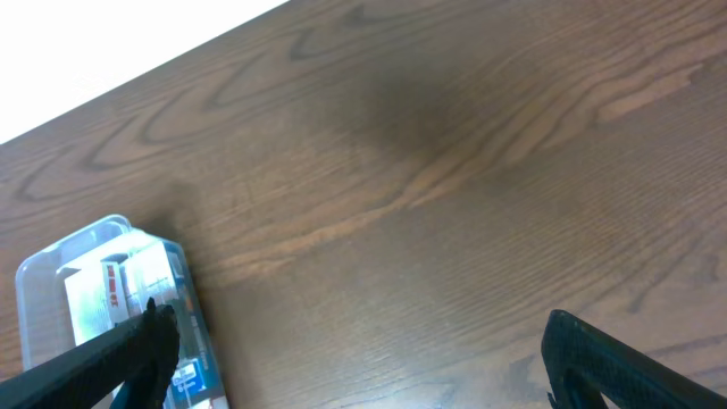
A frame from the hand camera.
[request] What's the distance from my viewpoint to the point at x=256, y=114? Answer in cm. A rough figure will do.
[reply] Approximately 48 cm.
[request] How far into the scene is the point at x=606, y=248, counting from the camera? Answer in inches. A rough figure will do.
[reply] Approximately 14 in.
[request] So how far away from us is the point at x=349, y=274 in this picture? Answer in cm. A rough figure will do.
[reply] Approximately 40 cm.
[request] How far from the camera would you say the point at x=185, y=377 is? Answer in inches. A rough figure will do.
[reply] Approximately 15 in.
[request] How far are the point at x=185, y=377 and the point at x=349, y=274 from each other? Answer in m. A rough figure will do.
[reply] Approximately 0.20 m.
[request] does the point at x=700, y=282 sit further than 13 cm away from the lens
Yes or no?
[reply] Yes.
